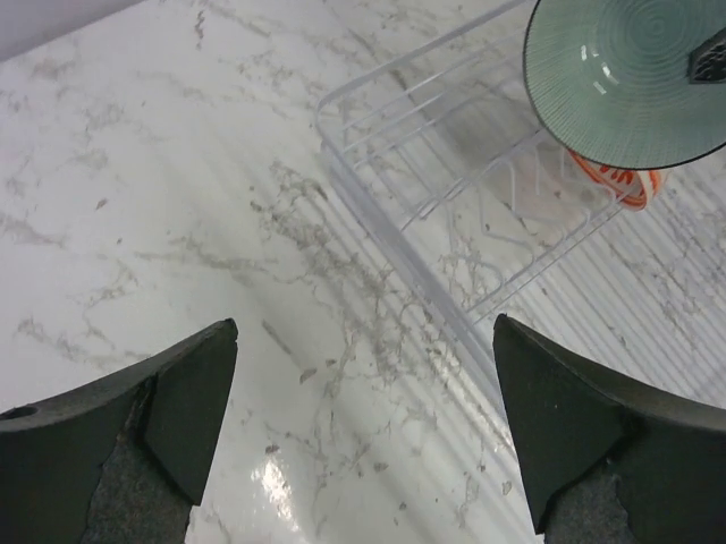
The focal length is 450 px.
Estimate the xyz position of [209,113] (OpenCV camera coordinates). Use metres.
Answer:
(-0.150, -0.149, 0.412)

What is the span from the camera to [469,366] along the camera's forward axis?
1.241 feet

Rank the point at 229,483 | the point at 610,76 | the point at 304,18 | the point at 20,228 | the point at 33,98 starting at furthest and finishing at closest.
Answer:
1. the point at 304,18
2. the point at 33,98
3. the point at 20,228
4. the point at 229,483
5. the point at 610,76

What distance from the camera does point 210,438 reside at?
0.123 meters

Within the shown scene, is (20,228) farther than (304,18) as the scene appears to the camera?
No

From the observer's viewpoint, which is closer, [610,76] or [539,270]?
[610,76]

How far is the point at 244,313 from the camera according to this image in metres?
0.367

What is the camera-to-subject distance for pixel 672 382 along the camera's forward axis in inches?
15.66

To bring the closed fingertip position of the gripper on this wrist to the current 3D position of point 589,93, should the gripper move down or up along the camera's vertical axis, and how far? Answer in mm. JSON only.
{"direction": "up", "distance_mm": 121}

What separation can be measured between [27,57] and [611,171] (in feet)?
1.781

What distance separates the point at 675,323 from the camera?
41.4 centimetres

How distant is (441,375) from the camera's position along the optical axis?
373 mm

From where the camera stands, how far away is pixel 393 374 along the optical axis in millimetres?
368

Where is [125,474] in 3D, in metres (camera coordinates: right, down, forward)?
(-0.045, 0.037, 0.081)

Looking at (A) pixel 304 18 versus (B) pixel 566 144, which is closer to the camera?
(B) pixel 566 144

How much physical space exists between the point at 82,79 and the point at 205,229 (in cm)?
18.9

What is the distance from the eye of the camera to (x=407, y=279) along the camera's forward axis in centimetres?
39.3

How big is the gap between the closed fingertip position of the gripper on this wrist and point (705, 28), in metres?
0.220

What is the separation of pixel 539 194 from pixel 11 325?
1.535 feet

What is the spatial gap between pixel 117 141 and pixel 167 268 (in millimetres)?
130

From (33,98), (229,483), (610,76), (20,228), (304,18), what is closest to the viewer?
(610,76)

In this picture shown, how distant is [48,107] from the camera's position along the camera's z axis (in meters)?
0.394

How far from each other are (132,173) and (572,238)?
408 millimetres

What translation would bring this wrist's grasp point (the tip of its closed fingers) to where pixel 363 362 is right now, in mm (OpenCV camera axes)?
(-3, 55, 219)

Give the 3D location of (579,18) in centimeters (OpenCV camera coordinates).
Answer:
(11.4, -13.9, 24.0)

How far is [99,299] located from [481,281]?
32.2cm

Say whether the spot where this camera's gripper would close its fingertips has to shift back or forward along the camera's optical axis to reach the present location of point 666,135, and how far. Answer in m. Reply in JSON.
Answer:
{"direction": "forward", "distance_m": 0.081}
